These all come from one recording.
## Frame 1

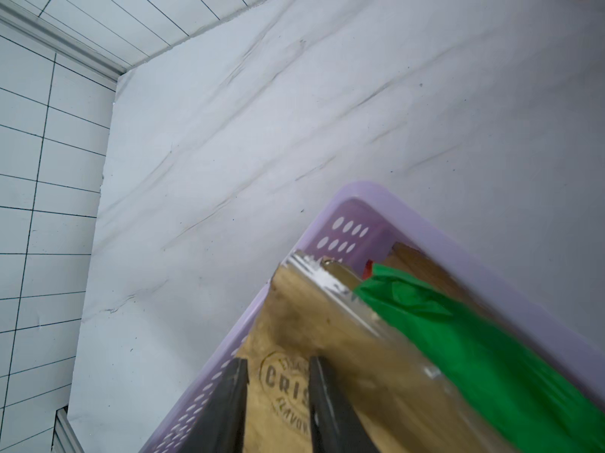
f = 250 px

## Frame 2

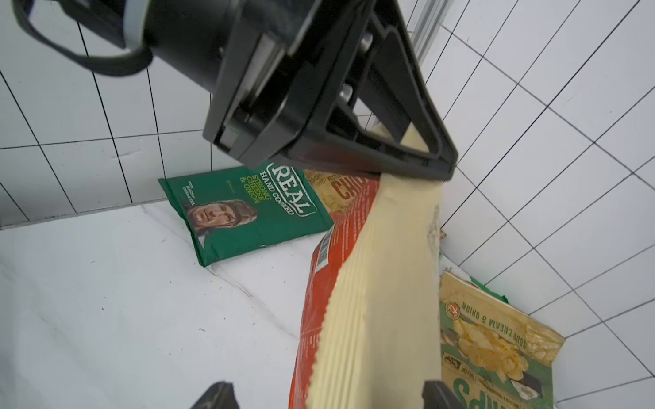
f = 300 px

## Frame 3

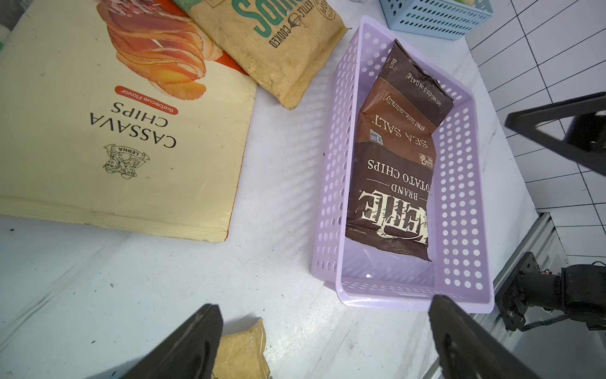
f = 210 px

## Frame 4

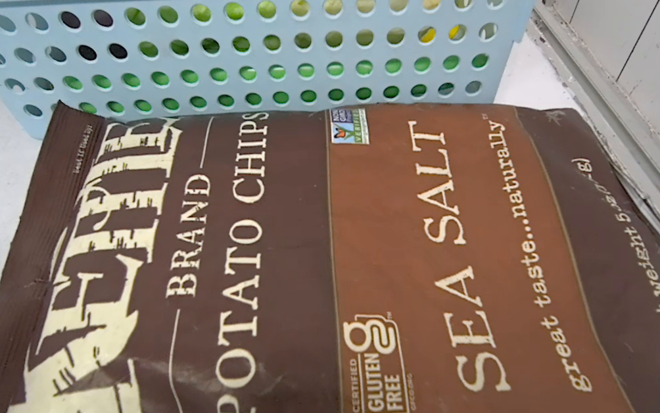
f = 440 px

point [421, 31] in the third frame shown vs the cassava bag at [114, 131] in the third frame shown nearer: The cassava bag at [114, 131] in the third frame shown.
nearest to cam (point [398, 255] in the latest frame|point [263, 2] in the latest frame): Point [398, 255] in the latest frame.
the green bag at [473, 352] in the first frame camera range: 10.0 cm.
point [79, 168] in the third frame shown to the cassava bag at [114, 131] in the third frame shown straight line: 4.1 cm.
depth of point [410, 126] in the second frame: 14.3 cm.
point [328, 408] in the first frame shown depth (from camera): 7.0 cm.
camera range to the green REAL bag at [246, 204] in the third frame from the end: 54.0 cm.
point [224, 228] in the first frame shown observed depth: 30.4 cm.
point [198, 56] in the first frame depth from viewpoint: 36.5 cm.
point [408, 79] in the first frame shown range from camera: 21.1 cm.
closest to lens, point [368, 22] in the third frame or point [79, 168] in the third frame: Point [79, 168] in the third frame.
